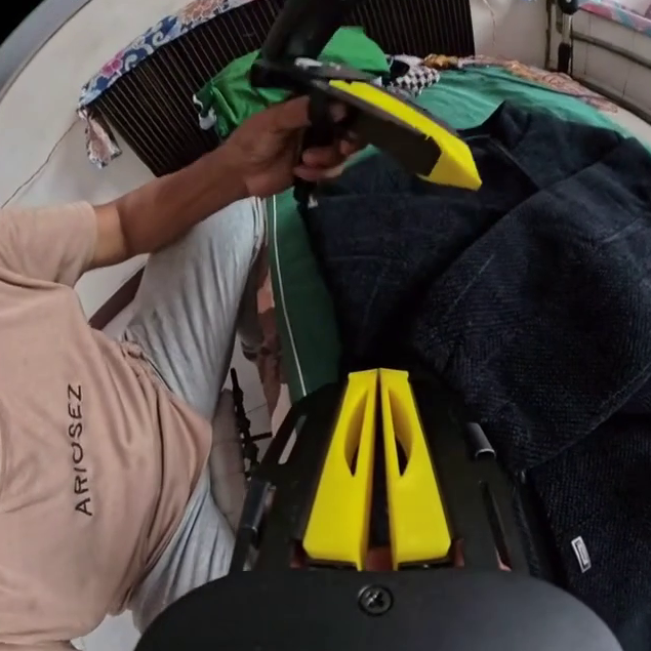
**Which is closer: the spot at (196,480), the spot at (304,582)?**
The spot at (304,582).

**Which is closer: the spot at (475,530), the spot at (367,182)?**
The spot at (475,530).

**Which is closer: the spot at (436,192), the spot at (166,306)?**
The spot at (436,192).

